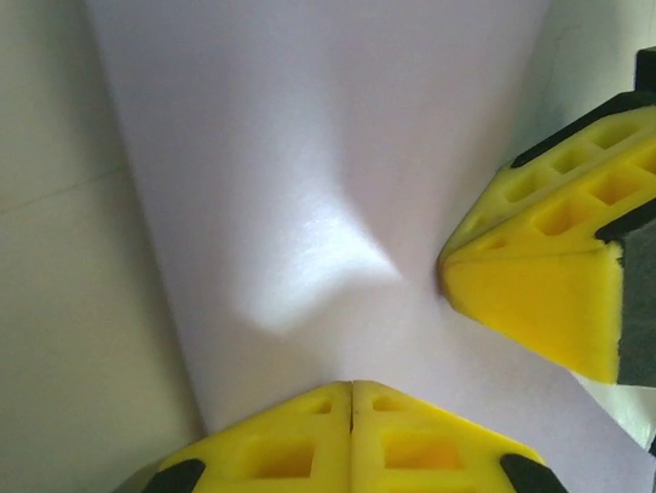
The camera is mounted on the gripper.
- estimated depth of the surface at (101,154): 6 cm
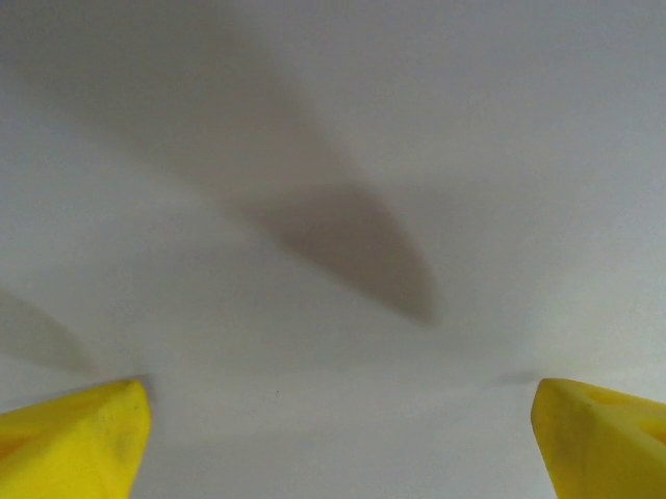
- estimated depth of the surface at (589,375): 10 cm
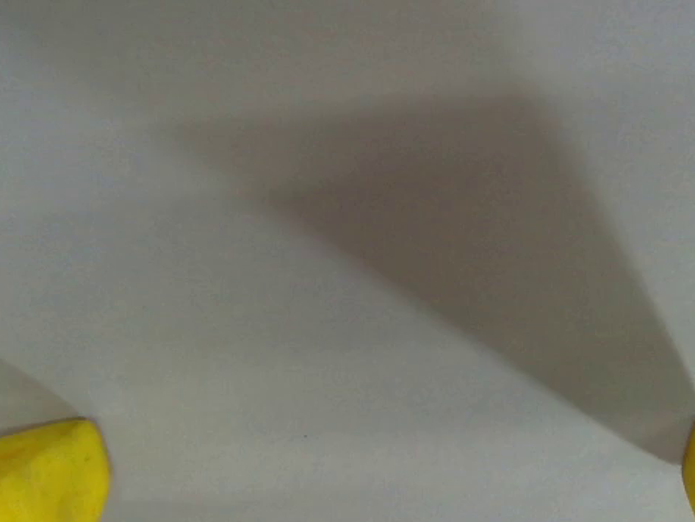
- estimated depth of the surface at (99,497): 10 cm
